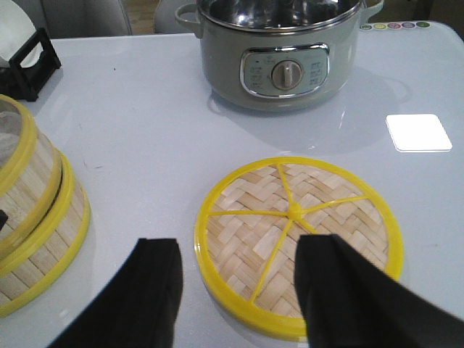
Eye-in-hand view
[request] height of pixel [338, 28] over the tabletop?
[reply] It's 130 millimeters up.
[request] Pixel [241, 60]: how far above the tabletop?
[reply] It's 102 millimeters up.
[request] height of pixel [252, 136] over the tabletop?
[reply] It's 0 millimeters up.
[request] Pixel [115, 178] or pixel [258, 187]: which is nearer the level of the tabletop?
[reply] Pixel [115, 178] is lower.
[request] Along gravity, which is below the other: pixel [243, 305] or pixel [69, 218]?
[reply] It's pixel [243, 305].
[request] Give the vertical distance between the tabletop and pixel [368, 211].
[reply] Its height is 25 millimeters.
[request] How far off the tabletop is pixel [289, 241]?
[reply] It's 38 millimeters up.
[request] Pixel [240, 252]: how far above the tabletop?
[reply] It's 29 millimeters up.
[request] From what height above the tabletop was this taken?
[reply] It's 351 millimeters up.
